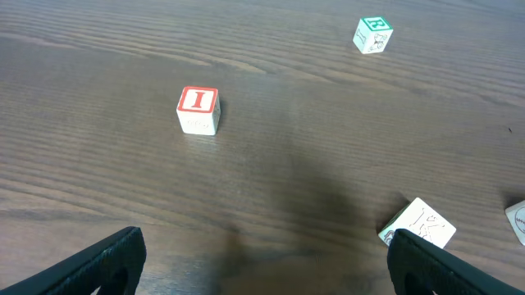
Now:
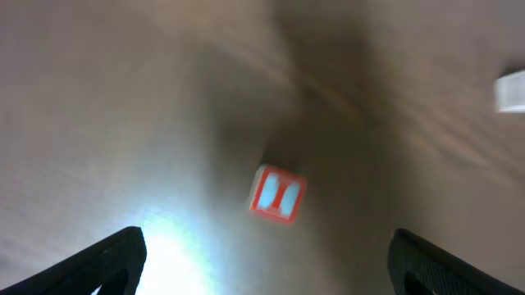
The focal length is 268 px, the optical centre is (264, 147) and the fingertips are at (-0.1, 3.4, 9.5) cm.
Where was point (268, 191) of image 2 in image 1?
[190, 98]
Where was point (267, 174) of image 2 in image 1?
[187, 90]
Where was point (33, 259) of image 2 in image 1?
out of view
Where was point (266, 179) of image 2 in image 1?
[186, 92]
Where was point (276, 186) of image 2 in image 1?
[195, 95]
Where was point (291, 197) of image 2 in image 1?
[208, 98]
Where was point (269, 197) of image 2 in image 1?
[191, 102]
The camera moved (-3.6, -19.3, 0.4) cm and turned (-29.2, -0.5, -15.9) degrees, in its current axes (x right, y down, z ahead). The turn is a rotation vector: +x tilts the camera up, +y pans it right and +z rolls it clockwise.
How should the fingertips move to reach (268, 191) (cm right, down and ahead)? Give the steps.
Match in image 1: (190, 98)
Lens distortion: small
With the camera's turn undone = (190, 98) rotated by (29.2, 0.5, 15.9) degrees = (215, -99)
Parallax in y = -99 - 191 = -290 px
Pixels from centre = -99 - 147 = -246 px
Depth = (focal length · move down - pixels from centre · move ahead) / parallax = (268 · (-19.3) - (-246) · 0.4) / (-290) = (-5172.4 - (-98.4)) / (-290) = -5074 / (-290) = 17.5 cm
Right of the camera = (x - centre x) · depth / focal length = (268 - 264) · 17.5 / 268 = 0.3 cm
Down from the camera = (y - centre y) · depth / focal length = (191 - 147) · 17.5 / 268 = 2.9 cm
From the fingertips = (right, down, depth) - fingertips = (0.3, 2.9, 17.5) - (-0.1, 3.4, 9.5) = (0.4, -0.5, 8.0) cm
Between the fingers? no
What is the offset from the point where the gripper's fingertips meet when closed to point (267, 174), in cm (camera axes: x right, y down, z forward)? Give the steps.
Match in image 1: (187, 90)
Lens distortion: small
With the camera's turn undone = (187, 90) rotated by (29.2, 0.5, 15.9) degrees = (213, -114)
Parallax in y = -114 - 174 = -288 px
Pixels from centre = -114 - 147 = -261 px
Depth = (focal length · move down - pixels from centre · move ahead) / parallax = (268 · (-19.3) - (-261) · 0.4) / (-288) = (-5172.4 - (-104.4)) / (-288) = -5068 / (-288) = 17.6 cm
Right of the camera = (x - centre x) · depth / focal length = (267 - 264) · 17.6 / 268 = 0.2 cm
Down from the camera = (y - centre y) · depth / focal length = (174 - 147) · 17.6 / 268 = 1.8 cm
From the fingertips = (right, down, depth) - fingertips = (0.2, 1.8, 17.6) - (-0.1, 3.4, 9.5) = (0.3, -1.6, 8.1) cm
Between the fingers? no
